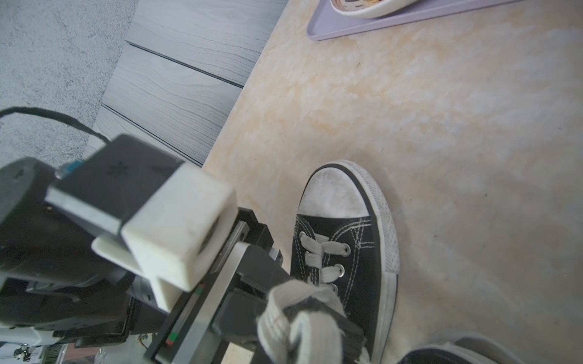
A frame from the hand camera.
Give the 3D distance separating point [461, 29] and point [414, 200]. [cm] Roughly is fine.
14 cm

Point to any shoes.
[362, 252]

